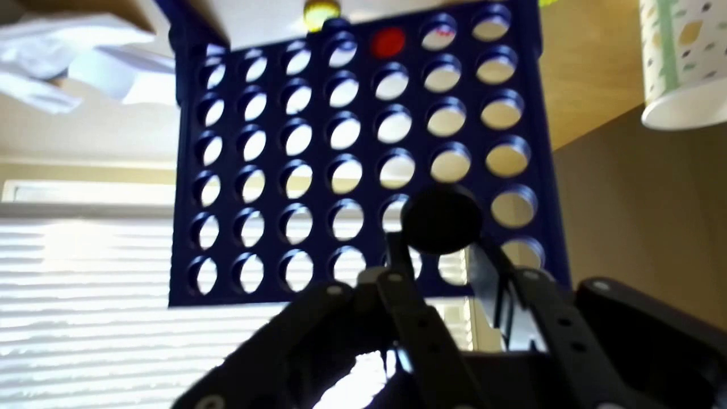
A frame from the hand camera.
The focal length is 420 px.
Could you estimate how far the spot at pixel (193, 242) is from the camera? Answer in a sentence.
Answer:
The distance from the camera to the spot at pixel (193, 242) is 30 centimetres.
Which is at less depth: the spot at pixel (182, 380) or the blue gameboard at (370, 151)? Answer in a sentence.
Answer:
Between the blue gameboard at (370, 151) and the spot at pixel (182, 380), the nearer to the camera turns out to be the blue gameboard at (370, 151).
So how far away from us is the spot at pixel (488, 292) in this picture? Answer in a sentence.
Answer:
The camera sees the spot at pixel (488, 292) at a depth of 15 centimetres.
